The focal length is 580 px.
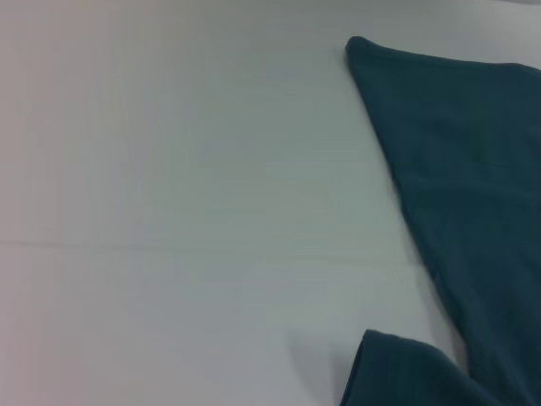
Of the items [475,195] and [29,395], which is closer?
[29,395]

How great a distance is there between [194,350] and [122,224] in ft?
0.296

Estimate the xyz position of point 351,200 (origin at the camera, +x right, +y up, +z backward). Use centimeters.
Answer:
(5.0, 0.2, -36.0)

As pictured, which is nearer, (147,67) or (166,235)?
(166,235)

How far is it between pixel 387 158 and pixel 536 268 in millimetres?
124

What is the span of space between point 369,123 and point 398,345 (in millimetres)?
238

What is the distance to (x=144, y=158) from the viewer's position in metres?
0.361

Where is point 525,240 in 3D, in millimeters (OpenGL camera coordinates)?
(151, -22, -351)

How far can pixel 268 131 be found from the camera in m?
0.414

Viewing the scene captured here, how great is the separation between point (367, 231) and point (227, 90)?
0.599 ft

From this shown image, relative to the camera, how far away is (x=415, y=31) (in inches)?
25.44

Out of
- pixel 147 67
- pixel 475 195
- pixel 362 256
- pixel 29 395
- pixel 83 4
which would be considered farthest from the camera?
pixel 83 4

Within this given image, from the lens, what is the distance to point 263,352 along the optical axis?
0.253 m

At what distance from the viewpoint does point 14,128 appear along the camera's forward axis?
364 mm

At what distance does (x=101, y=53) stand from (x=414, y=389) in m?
0.361

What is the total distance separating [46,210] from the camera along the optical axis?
0.306 meters

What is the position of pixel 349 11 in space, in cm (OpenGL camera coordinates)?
(8.9, 21.5, -66.5)

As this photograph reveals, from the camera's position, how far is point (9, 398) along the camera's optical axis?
0.216 m

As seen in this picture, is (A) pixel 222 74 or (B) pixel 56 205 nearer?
(B) pixel 56 205

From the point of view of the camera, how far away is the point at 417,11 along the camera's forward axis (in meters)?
0.706

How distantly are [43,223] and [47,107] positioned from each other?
0.406 feet

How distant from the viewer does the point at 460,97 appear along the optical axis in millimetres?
508

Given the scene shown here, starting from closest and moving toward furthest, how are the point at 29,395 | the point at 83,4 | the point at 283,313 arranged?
the point at 29,395 → the point at 283,313 → the point at 83,4
